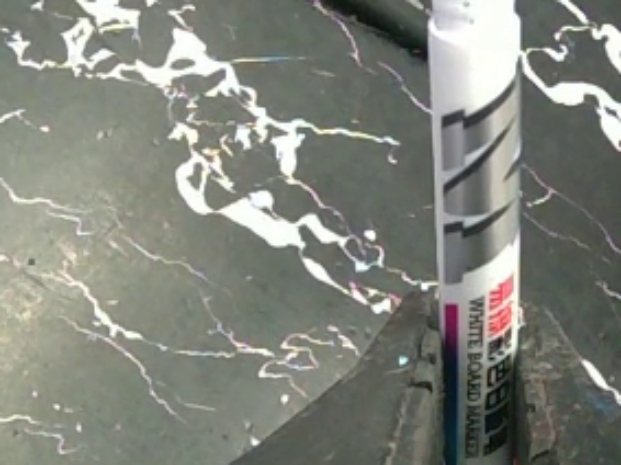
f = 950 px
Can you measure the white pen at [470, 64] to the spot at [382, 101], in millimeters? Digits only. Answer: 299
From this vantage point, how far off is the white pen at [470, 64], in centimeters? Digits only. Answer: 10
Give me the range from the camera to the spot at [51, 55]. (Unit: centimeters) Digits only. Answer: 35
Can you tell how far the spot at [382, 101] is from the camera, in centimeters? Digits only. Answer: 39
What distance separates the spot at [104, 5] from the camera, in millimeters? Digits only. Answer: 367
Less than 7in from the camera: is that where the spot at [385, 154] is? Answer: no
